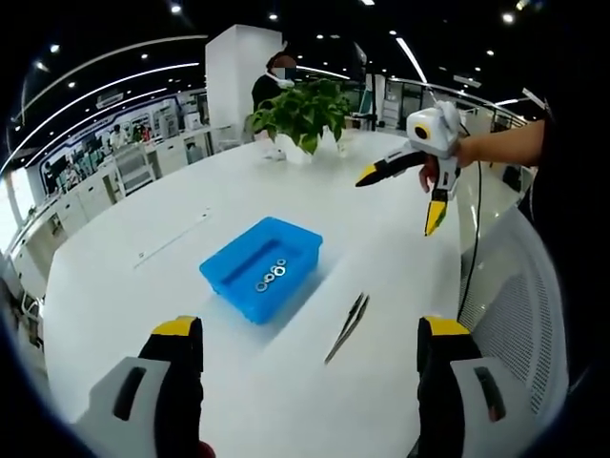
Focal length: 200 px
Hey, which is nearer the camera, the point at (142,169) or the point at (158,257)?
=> point at (158,257)
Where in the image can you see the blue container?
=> (262,264)
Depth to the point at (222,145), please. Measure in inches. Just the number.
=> 103.5
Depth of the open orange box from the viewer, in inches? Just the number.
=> open orange box not visible
